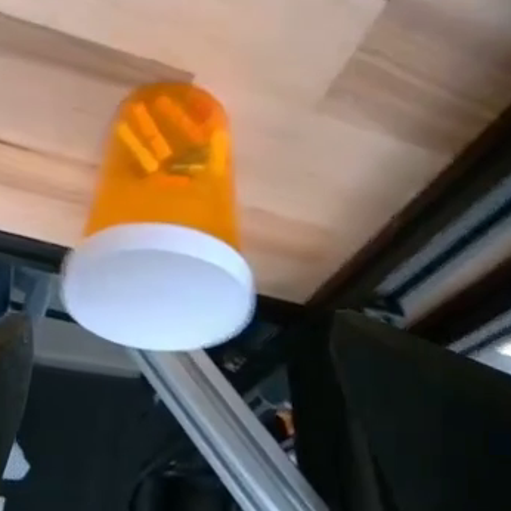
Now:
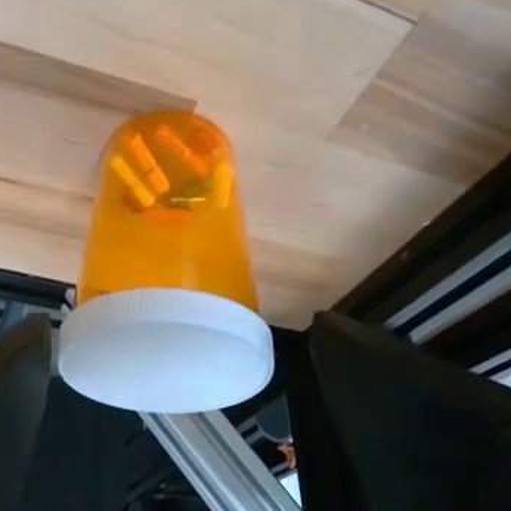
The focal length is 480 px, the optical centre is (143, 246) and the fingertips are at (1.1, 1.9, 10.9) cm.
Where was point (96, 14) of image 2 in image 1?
out of view
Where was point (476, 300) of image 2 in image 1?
[466, 270]
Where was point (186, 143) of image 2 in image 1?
[185, 113]
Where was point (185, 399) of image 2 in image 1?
[173, 338]
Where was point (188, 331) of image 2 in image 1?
[176, 260]
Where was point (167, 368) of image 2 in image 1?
[160, 301]
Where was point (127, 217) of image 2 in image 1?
[132, 182]
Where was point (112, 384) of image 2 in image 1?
[113, 318]
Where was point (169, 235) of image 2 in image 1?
[170, 201]
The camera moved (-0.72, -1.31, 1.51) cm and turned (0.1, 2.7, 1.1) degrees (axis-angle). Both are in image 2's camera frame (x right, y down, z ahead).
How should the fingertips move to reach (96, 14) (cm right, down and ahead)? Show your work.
In image 1: out of view, so can't triangulate
Estimated depth ≈ 11.8 cm
Right of the camera = (x - centre x) × depth / focal length = (96 - 143) × 11.8 / 480 = -1.2 cm
Down from the camera = (y - centre y) × depth / focal length = (14 - 246) × 11.8 / 480 = -5.7 cm
Offset = (right, down, depth) - fingertips = (-1.2, -5.7, 11.8) - (1.1, 1.9, 10.9) = (-2.3, -7.6, 0.9) cm
Would closing now pinch that exact spot? no
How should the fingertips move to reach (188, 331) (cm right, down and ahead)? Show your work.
In image 1: (176, 260)
Lens distortion: small
With the camera's turn undone = (176, 260) rotated by (-0.1, -2.7, -1.1) degrees = (154, 260)
Parallax in y = 260 - 331 = -71 px
Pixels from centre = 260 - 246 = 14 px
Depth = (focal length × move down - pixels from centre × move ahead) / parallax = (480 × (-1.31) - 14 × 1.51) / (-71) = (-628.8 - 21.14) / (-71) = -649.94 / (-71) = 9.2 cm
Right of the camera = (x - centre x) × depth / focal length = (188 - 143) × 9.2 / 480 = 0.9 cm
Down from the camera = (y - centre y) × depth / focal length = (331 - 246) × 9.2 / 480 = 1.6 cm
Offset = (right, down, depth) - fingertips = (0.9, 1.6, 9.2) - (1.1, 1.9, 10.9) = (-0.2, -0.3, -1.7) cm
Would closing now pinch that exact spot? yes
